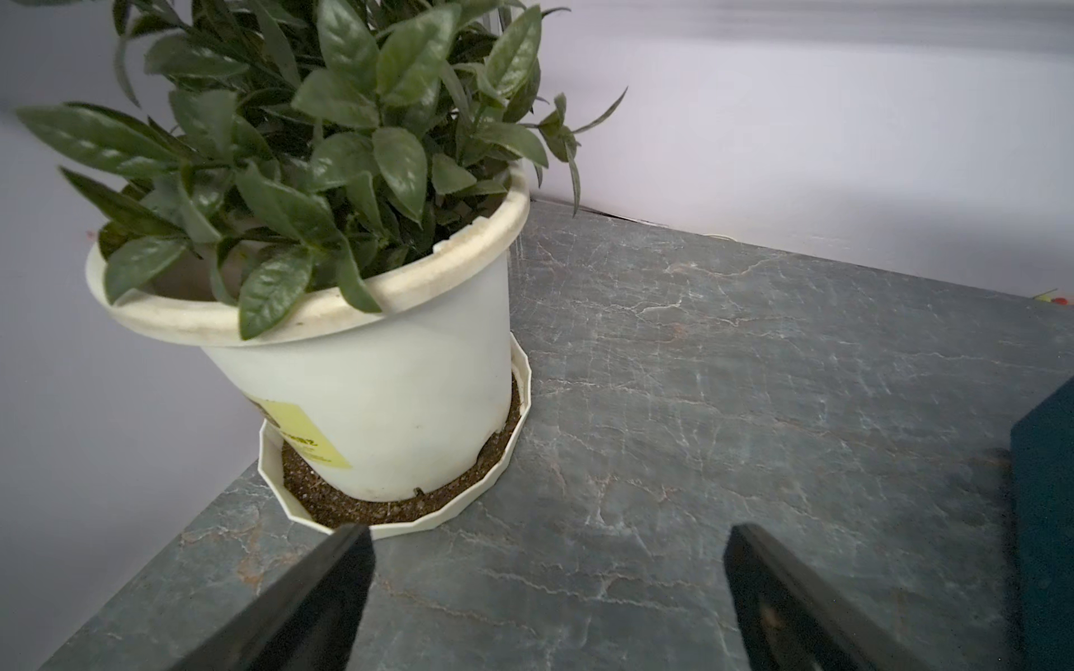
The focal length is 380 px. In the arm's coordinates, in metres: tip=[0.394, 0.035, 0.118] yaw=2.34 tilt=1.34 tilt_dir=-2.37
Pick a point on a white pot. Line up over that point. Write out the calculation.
White pot: at (372, 383)
Going straight down, the gripper lands at: (546, 653)
Gap right in the image ≈ -0.064 m
Gap up in the image ≈ 0.058 m
Image right, in the arm's axes = (cos(yaw), sin(yaw)) = (cos(2.34), sin(2.34)) = (-0.696, 0.718)
Image up, in the arm's axes = (-sin(yaw), cos(yaw)) = (-0.718, -0.696)
Move = gap right × image right + gap up × image up = -0.064 × (-0.696, 0.718) + 0.058 × (-0.718, -0.696) = (0.003, -0.086) m
Target = tip + move = (0.394, 0.035) + (0.003, -0.086) = (0.397, -0.051) m
Length of the move = √(0.003² + (-0.086)²) = 0.086 m
Lined up to begin with (within 0.02 m)? 0.086 ≥ 0.02, so no
